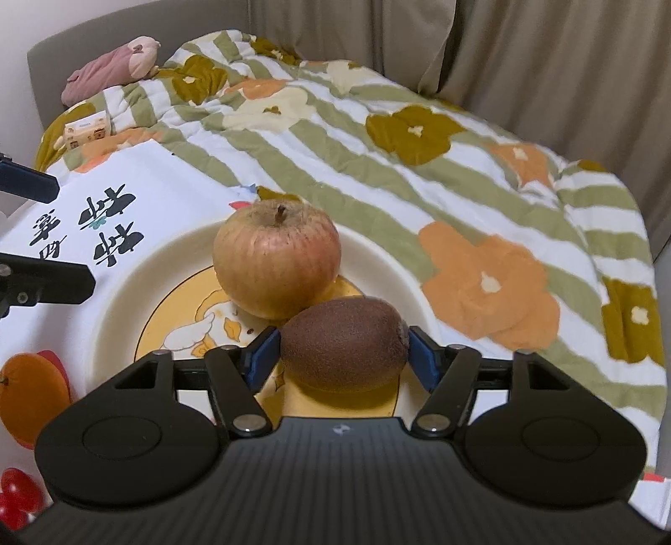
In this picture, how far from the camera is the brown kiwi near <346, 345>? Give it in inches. 4.7in
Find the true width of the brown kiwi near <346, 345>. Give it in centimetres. 5.4cm
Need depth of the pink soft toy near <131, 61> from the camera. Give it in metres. 0.713m
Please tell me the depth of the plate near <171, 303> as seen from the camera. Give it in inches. 7.3in
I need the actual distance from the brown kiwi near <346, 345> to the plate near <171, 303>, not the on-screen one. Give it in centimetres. 13.3cm
